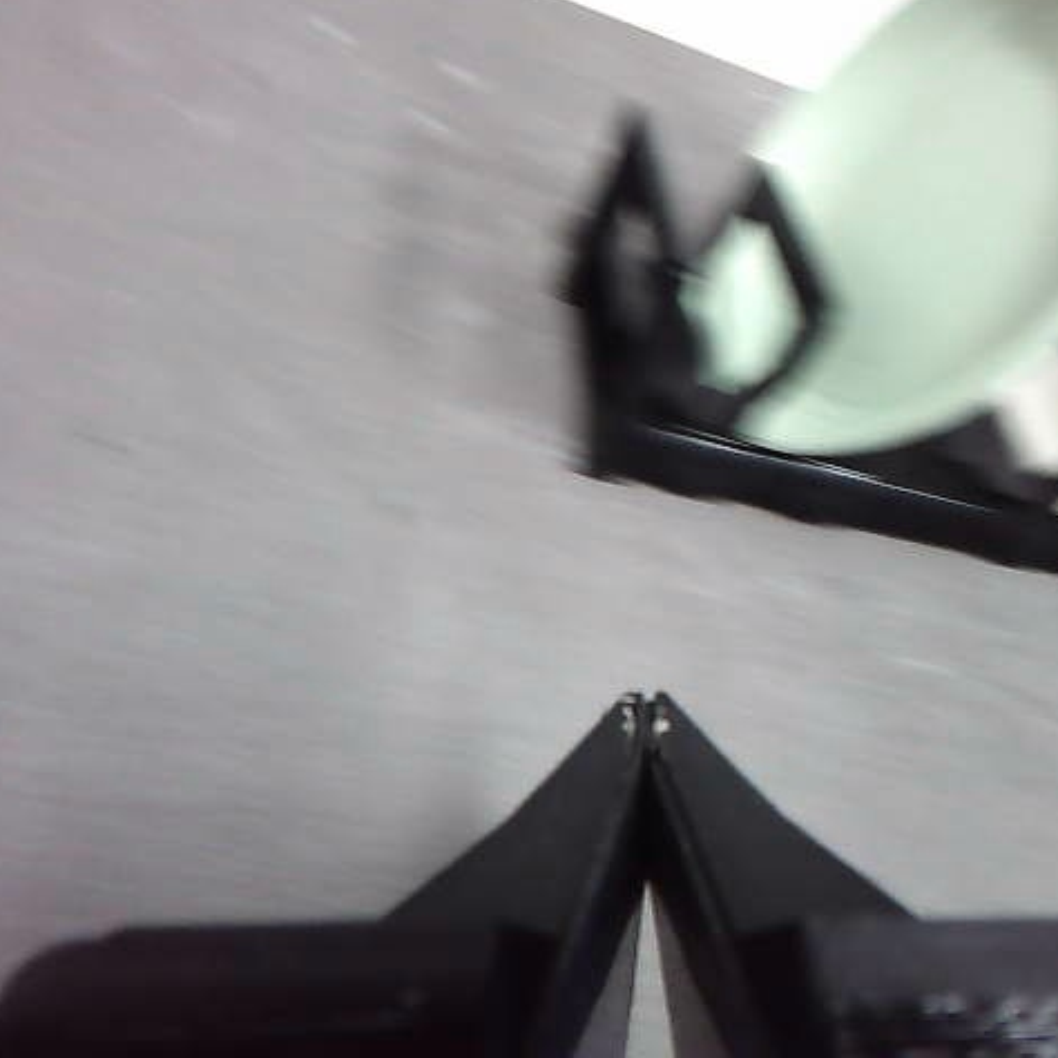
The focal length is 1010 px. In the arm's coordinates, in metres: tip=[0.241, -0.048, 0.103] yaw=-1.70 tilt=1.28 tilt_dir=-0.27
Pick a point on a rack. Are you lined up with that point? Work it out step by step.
Rack: at (650, 344)
Where the gripper would land, going straight down: (431, 1039)
Offset right in the image ≈ 0.020 m
Offset up in the image ≈ 0.178 m
Image right, in the arm's axes = (cos(yaw), sin(yaw)) = (cos(-1.70), sin(-1.70)) = (-0.129, -0.992)
Image up, in the arm's axes = (-sin(yaw), cos(yaw)) = (0.992, -0.129)
Move = offset right · image right + offset up · image up = 0.020 · (-0.129, -0.992) + 0.178 · (0.992, -0.129) = (0.174, -0.043) m
New position = tip + move = (0.241, -0.048) + (0.174, -0.043) = (0.415, -0.091) m
Distance to move = √(0.174² + (-0.043)²) = 0.179 m
Lined up (within 0.02 m)? 0.179 ≥ 0.02, so no
